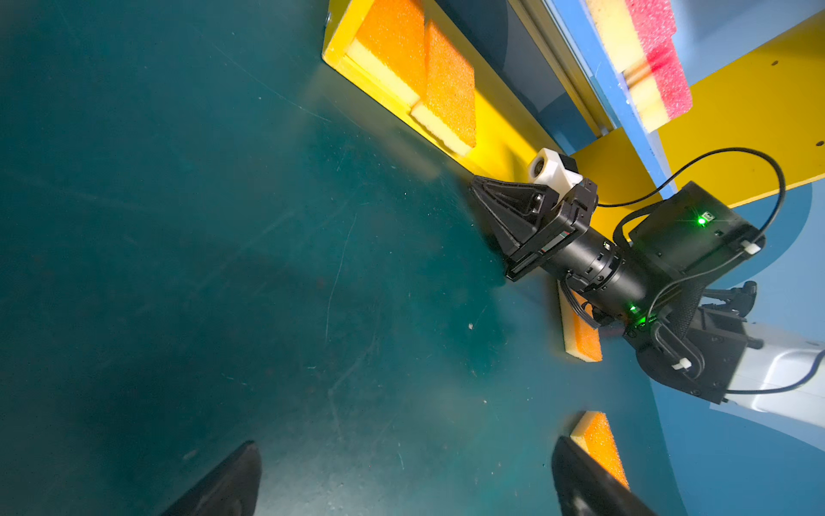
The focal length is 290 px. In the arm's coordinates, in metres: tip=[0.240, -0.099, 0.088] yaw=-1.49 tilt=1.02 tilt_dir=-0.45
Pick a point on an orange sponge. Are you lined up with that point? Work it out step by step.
Orange sponge: pixel (445, 108)
Spot straight below the gripper: (306, 431)
Offset right in the picture ≈ 0.084 m
Offset up in the picture ≈ 0.239 m
Picture right, in the arm's axes = (cos(yaw), sin(yaw)) = (cos(-1.49), sin(-1.49)) = (0.081, -0.997)
Picture up, in the arm's axes = (-sin(yaw), cos(yaw)) = (0.997, 0.081)
Move = offset right · picture right + offset up · picture up = 0.084 · (0.081, -0.997) + 0.239 · (0.997, 0.081) = (0.245, -0.064) m
New position = tip + move = (0.240, -0.099) + (0.245, -0.064) = (0.485, -0.163) m
Distance to move = √(0.245² + (-0.064)²) = 0.253 m
Lined up (within 0.02 m)? 0.253 ≥ 0.02, so no
